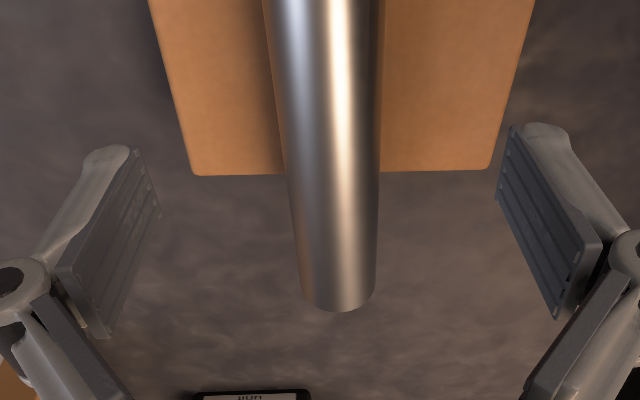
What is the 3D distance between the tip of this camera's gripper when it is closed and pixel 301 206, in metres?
0.119

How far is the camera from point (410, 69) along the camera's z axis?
0.249 metres

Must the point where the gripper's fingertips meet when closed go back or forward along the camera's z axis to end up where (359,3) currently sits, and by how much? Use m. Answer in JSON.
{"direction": "forward", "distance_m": 0.043}

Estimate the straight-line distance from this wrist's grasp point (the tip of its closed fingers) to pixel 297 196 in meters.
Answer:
0.116

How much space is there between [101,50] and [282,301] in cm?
28.4

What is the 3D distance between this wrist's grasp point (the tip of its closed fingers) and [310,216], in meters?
0.120

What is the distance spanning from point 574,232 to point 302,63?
0.128 meters

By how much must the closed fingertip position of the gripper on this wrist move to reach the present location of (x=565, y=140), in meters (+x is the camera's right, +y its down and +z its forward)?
(0.058, -0.006, -0.018)

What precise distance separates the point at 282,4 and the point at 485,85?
0.125m

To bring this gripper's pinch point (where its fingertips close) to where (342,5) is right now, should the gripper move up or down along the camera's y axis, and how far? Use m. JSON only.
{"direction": "up", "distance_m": 0.062}

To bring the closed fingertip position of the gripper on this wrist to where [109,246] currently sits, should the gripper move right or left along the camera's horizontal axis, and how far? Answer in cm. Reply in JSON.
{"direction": "left", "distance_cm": 4.9}

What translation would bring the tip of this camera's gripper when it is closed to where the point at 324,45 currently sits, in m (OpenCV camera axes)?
(0.001, -0.050, 0.051)

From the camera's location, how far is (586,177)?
109 millimetres

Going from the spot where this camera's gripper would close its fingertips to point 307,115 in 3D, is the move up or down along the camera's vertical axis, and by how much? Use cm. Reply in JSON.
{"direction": "up", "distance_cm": 2.8}

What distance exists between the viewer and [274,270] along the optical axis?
45.4 cm

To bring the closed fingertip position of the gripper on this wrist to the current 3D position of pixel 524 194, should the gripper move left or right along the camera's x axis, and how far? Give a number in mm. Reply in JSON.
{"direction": "right", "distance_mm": 48}

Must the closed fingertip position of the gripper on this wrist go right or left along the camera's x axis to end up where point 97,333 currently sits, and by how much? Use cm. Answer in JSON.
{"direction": "left", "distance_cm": 5.1}

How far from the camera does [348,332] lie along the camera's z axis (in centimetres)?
52.8

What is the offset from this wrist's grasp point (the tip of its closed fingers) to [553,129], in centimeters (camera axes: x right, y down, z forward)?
(5.6, -0.9, -1.4)

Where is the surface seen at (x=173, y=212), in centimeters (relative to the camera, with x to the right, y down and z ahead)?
(-11.9, 1.0, 40.1)
